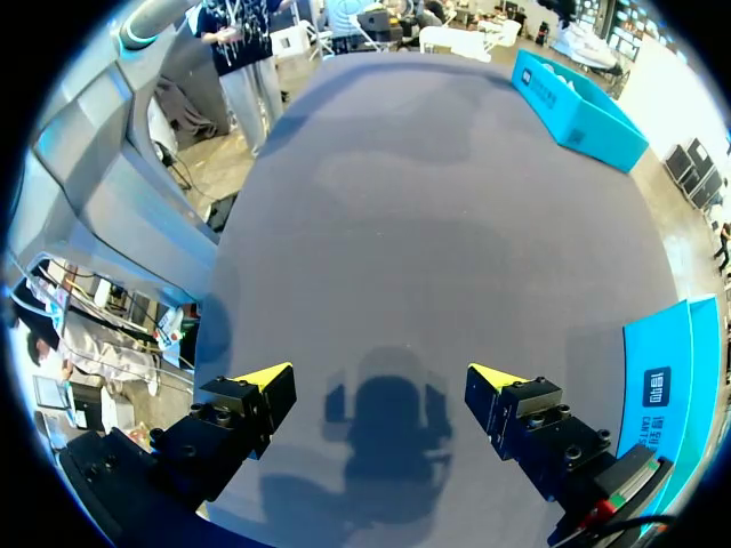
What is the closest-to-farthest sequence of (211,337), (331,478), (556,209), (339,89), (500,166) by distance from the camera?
1. (331,478)
2. (211,337)
3. (556,209)
4. (500,166)
5. (339,89)

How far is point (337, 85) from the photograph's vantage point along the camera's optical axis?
0.482m

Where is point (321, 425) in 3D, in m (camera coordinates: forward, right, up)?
(0.223, -0.066, -0.158)

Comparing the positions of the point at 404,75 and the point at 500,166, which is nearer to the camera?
the point at 500,166

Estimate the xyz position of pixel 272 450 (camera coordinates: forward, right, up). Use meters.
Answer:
(0.211, -0.130, -0.201)

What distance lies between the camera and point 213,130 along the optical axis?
1.721m

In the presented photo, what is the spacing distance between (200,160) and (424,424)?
8.824ft

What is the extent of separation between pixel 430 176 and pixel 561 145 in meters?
0.372

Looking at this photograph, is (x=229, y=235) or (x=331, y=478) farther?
(x=229, y=235)

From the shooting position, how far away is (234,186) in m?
1.412

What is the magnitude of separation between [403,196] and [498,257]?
15.3 centimetres

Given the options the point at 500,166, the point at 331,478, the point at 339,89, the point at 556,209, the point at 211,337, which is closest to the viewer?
the point at 331,478

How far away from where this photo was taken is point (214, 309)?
277 millimetres

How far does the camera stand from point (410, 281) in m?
0.276

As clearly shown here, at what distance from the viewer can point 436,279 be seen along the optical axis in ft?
0.903

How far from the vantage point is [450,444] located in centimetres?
20.8

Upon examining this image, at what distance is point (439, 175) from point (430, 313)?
0.212m

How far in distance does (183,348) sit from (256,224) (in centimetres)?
77.8

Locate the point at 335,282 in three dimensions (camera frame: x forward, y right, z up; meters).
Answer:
(0.281, -0.055, -0.002)

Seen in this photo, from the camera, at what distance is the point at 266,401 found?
79mm

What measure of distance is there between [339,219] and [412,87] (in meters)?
0.447

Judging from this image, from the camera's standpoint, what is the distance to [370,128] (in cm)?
38.7

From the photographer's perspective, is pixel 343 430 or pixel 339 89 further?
pixel 339 89
